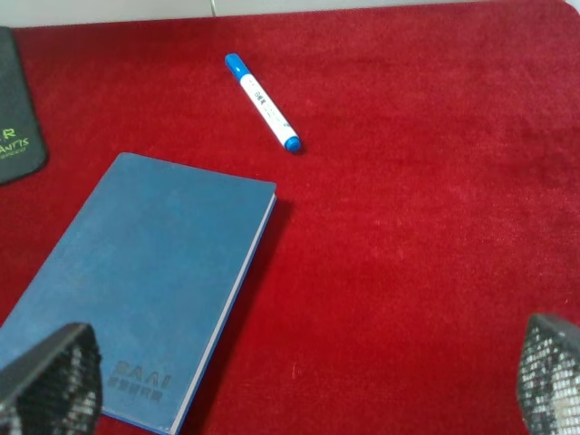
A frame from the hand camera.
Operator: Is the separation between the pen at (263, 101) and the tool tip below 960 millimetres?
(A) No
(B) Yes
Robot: B
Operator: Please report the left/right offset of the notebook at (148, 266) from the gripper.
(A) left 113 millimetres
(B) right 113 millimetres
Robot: A
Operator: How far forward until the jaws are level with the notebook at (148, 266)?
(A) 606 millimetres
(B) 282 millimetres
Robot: B
